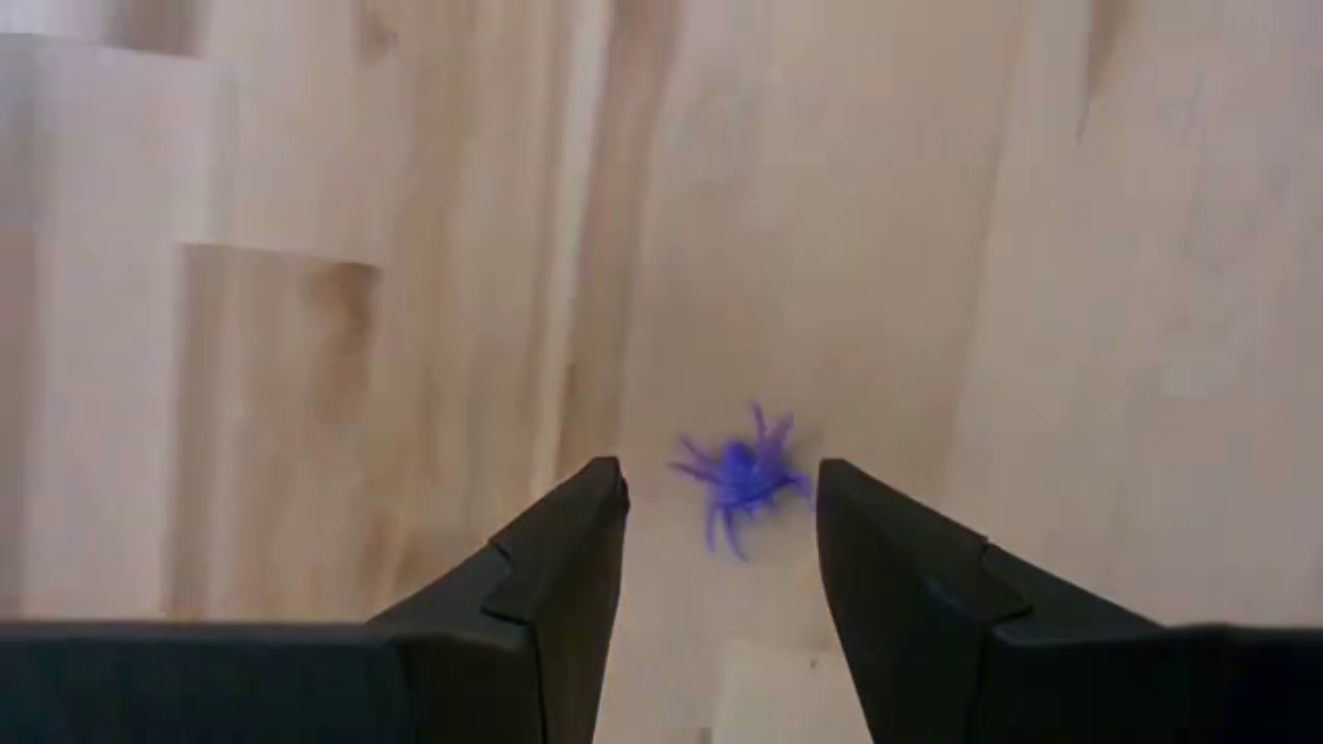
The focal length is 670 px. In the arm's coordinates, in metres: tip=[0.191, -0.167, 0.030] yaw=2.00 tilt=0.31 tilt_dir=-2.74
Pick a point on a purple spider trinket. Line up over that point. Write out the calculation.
Purple spider trinket: at (743, 480)
Spot straight below the gripper: (709, 453)
Gap right in the picture ≈ 0.008 m
Gap up in the picture ≈ -0.006 m
Picture right, in the arm's axes = (cos(yaw), sin(yaw)) = (cos(2.00), sin(2.00)) = (-0.416, 0.909)
Picture up, in the arm's axes = (-sin(yaw), cos(yaw)) = (-0.909, -0.416)
Move = gap right × picture right + gap up × picture up = 0.008 × (-0.416, 0.909) + (-0.006) × (-0.909, -0.416) = (0.002, 0.010) m
New position = tip + move = (0.191, -0.167) + (0.002, 0.010) = (0.193, -0.157) m
Distance to move = √(0.002² + 0.010²) = 0.010 m
Lined up before moving (within 0.02 m)? 0.010 < 0.02, so yes
